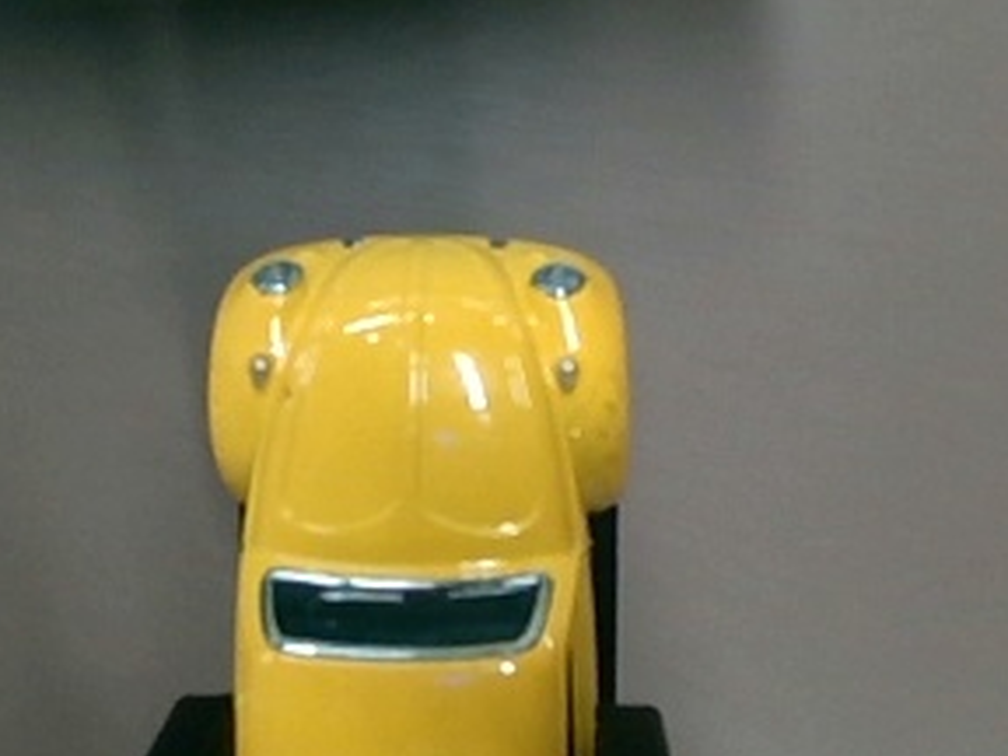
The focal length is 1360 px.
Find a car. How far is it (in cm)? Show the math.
Location: (418, 509)
Opposite edges: (236, 677), (603, 677)
Apparent size = 603 − 236 = 367 px
Real size ≈ 4.0 cm
Depth = focal length × real size ÷ apparent size = 1360 × 4.0 ÷ 367 = 14.8 cm
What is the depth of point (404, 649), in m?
0.141
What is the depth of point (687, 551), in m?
0.240
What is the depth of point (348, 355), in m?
0.148
